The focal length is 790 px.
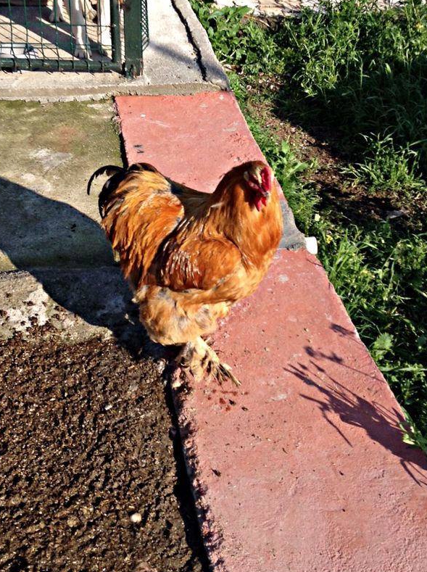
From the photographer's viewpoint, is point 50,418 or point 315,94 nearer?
point 50,418

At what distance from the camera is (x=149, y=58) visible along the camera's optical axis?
19.5 ft

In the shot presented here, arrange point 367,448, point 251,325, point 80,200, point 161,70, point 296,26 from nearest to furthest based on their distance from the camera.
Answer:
1. point 367,448
2. point 251,325
3. point 80,200
4. point 161,70
5. point 296,26

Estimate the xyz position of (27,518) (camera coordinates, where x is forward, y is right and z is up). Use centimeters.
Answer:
(282, -64, -80)

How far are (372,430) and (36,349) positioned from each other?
1470mm

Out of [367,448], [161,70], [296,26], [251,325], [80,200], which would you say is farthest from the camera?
[296,26]

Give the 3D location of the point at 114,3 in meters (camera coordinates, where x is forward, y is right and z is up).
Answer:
(5.46, -0.70, 2.01)

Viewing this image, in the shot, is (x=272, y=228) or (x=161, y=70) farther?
(x=161, y=70)

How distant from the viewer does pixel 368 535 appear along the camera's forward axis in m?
2.77

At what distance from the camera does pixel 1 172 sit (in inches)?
184

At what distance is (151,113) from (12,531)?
3.27m

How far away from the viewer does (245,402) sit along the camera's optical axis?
128 inches

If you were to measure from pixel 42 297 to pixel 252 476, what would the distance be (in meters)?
1.39

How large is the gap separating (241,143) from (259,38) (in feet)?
6.77

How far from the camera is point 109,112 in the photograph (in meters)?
5.35

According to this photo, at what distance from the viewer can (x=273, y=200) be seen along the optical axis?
3096 millimetres

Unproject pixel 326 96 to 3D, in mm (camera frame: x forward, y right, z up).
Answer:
(6002, 877, 1472)

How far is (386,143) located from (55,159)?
2276 mm

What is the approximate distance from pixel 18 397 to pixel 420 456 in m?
1.61

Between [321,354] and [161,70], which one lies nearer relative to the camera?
[321,354]

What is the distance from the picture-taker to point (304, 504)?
113 inches

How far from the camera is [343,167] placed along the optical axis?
5.39m

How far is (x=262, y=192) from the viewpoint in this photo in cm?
297
